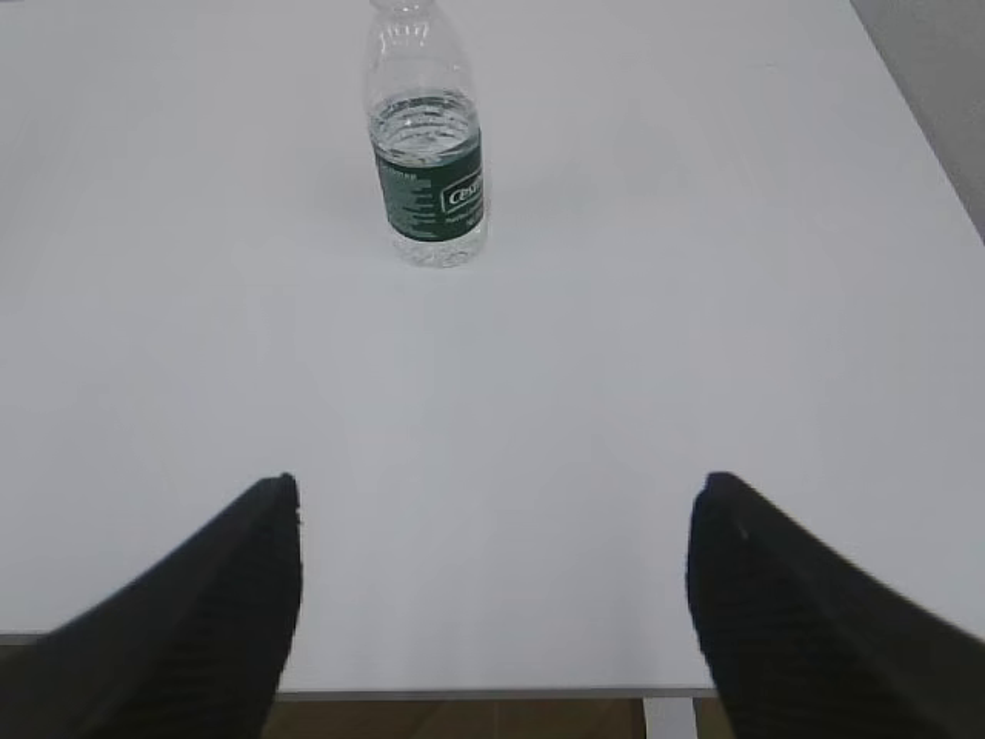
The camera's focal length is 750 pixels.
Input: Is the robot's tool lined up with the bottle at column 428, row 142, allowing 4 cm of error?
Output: yes
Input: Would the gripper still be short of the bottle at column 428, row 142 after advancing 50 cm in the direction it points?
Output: no
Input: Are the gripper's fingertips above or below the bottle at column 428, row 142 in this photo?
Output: below
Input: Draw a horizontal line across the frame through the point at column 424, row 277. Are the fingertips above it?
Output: no
